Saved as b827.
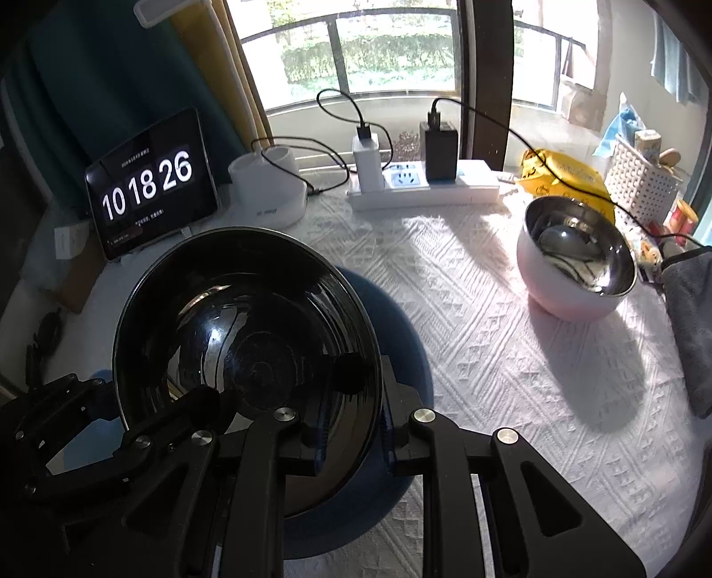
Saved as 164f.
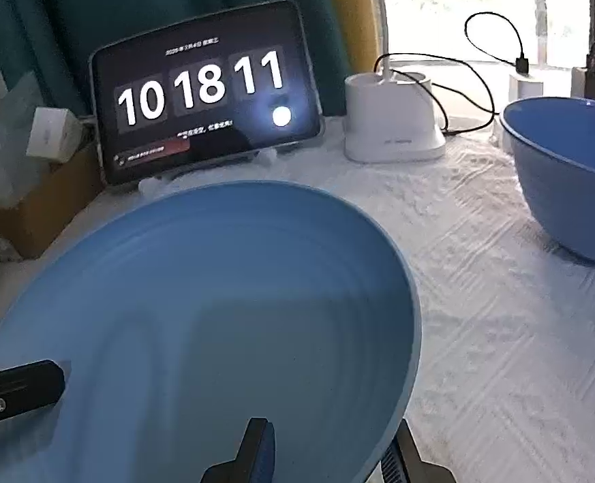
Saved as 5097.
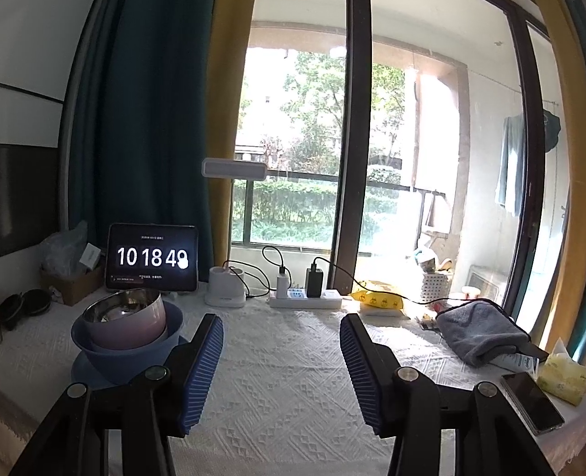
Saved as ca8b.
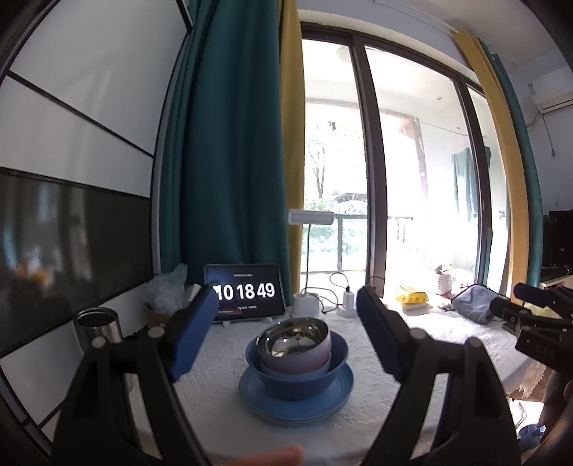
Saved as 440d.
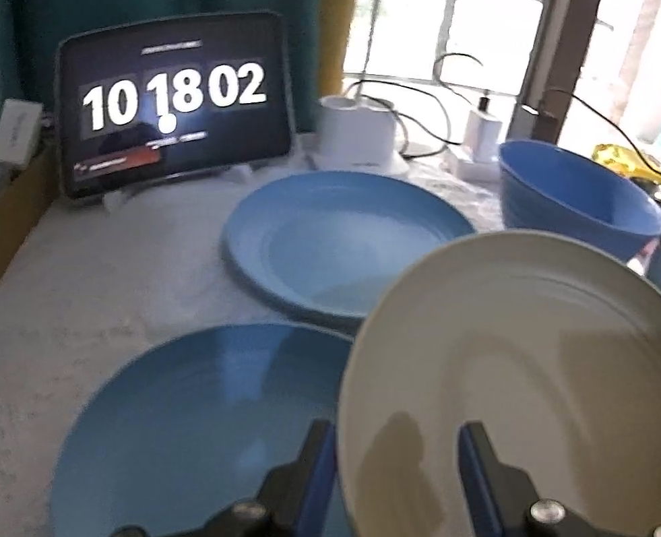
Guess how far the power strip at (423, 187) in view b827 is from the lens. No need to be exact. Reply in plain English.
Its depth is about 293 millimetres.

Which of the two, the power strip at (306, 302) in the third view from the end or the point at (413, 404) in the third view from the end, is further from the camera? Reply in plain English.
I think the power strip at (306, 302) in the third view from the end.

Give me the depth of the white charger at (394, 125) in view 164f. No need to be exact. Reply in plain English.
I'd say 416 millimetres.

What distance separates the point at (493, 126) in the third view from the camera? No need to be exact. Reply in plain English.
It's roughly 1582 millimetres from the lens.

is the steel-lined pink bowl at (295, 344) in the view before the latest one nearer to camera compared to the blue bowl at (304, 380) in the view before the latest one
Nope

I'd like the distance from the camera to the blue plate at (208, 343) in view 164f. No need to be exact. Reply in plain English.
The camera is 166 millimetres from the blue plate at (208, 343) in view 164f.

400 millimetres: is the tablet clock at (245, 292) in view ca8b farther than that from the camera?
Yep

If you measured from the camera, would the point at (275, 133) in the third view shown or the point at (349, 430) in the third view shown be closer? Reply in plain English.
I'd say the point at (349, 430) in the third view shown.

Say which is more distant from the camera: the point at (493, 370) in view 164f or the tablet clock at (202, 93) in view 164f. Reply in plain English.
That's the tablet clock at (202, 93) in view 164f.

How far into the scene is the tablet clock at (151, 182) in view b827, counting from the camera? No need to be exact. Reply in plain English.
Its depth is about 307 millimetres.

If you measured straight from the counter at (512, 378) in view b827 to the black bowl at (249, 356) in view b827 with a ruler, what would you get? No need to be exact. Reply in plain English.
roughly 184 millimetres

